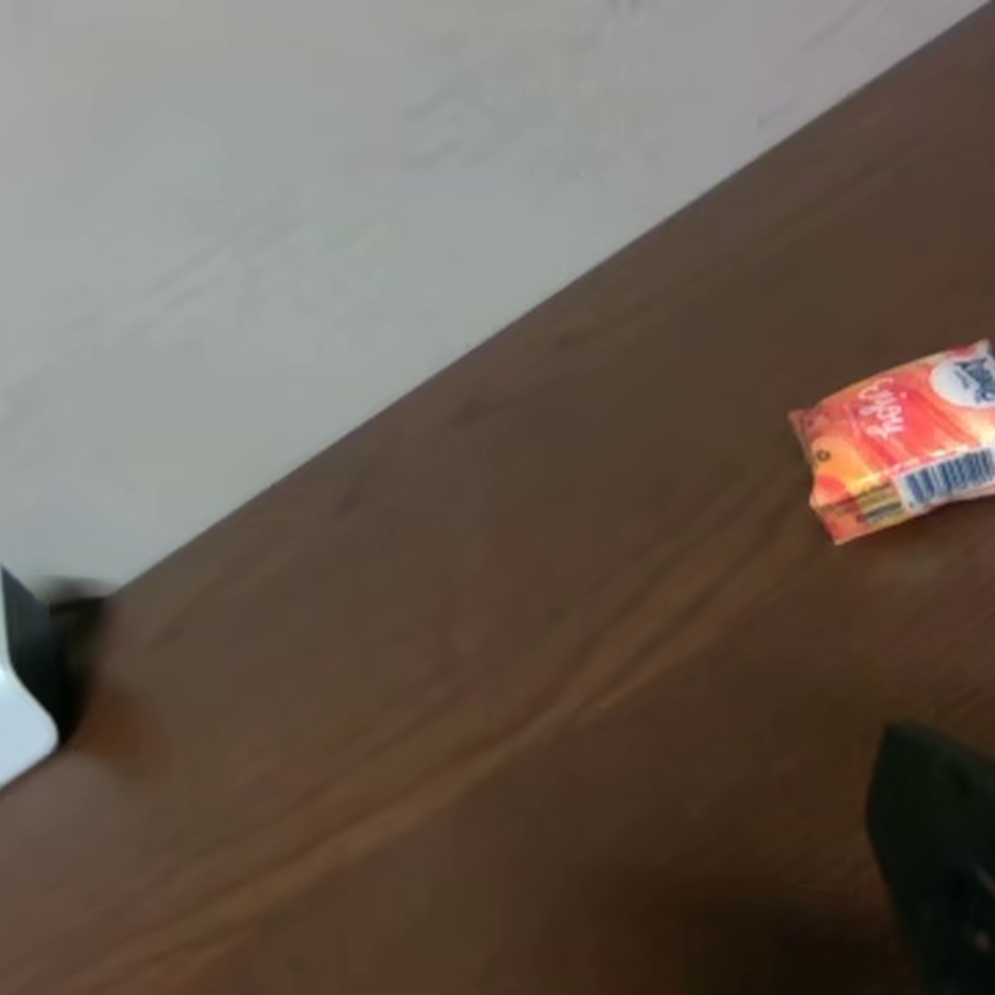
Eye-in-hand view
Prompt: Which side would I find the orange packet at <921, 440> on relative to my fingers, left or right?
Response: right

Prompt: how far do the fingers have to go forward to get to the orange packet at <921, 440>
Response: 0.202m

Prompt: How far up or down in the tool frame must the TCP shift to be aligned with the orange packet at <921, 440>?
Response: down: 0.034m

